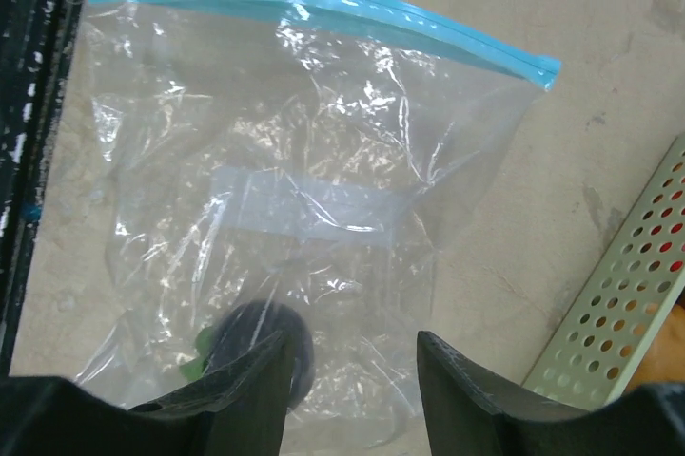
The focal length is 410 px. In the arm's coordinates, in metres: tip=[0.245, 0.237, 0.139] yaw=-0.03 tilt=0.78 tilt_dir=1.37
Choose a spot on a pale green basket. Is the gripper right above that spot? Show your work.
Pale green basket: pixel (590, 358)
Where the gripper would land: (321, 294)
Error right in the image ≈ 0.159 m
Error up in the image ≈ -0.037 m
Image right, in the arm's axes = (cos(yaw), sin(yaw)) = (cos(-0.03), sin(-0.03)) = (1.000, -0.030)
Image up, in the arm's axes = (-sin(yaw), cos(yaw)) = (0.030, 1.000)
Move = error right × image right + error up × image up = 0.159 × (1.000, -0.030) + (-0.037) × (0.030, 1.000) = (0.158, -0.042) m
Goal = tip + move = (0.245, 0.237) + (0.158, -0.042) = (0.403, 0.195) m
Distance to move = √(0.158² + (-0.042)²) = 0.163 m
Lined up (within 0.02 m)? 0.163 ≥ 0.02, so no
